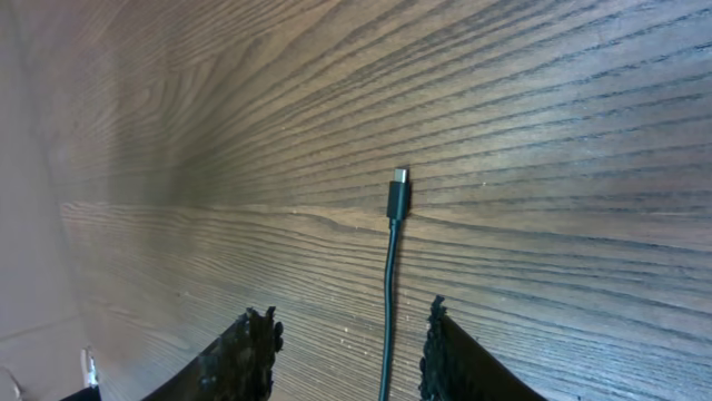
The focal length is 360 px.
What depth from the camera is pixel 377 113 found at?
0.20 meters

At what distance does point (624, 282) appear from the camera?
0.469ft

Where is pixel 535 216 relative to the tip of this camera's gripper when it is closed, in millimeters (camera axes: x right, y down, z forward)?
(81, -27, 65)

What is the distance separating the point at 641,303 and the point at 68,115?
2.306 feet

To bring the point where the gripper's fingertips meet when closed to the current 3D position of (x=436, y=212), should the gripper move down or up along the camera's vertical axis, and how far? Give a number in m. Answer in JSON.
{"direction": "up", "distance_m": 0.028}

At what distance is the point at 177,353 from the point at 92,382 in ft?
1.54

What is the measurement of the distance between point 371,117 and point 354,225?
67 mm

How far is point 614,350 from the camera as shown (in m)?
0.15

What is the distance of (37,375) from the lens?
2.181 feet

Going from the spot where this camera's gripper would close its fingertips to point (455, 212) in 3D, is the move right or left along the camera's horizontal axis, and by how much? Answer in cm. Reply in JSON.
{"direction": "right", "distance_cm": 5.2}

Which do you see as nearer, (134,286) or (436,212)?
(436,212)

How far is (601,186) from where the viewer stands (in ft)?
0.47

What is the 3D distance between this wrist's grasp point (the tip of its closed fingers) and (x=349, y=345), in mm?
166

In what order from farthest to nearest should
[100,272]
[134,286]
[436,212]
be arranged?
[100,272] > [134,286] > [436,212]

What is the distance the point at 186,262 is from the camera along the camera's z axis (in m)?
0.38

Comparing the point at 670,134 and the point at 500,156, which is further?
the point at 500,156

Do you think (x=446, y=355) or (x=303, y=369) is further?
(x=303, y=369)

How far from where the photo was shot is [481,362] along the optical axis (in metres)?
0.07

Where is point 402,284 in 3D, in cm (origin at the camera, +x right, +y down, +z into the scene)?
(2.9, 5.0, 21.1)

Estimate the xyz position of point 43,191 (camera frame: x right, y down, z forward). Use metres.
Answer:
(-0.583, -0.014, 0.674)

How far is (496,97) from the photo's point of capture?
161mm

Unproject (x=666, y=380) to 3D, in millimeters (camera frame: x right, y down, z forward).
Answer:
(123, 71, 140)

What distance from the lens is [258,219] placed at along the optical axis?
11.29 inches

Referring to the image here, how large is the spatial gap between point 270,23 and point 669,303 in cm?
25.8

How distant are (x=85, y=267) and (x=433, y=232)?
27.28 inches

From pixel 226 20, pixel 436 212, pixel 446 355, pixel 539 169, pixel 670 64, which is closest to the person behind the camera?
pixel 446 355

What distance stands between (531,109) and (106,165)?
0.52m
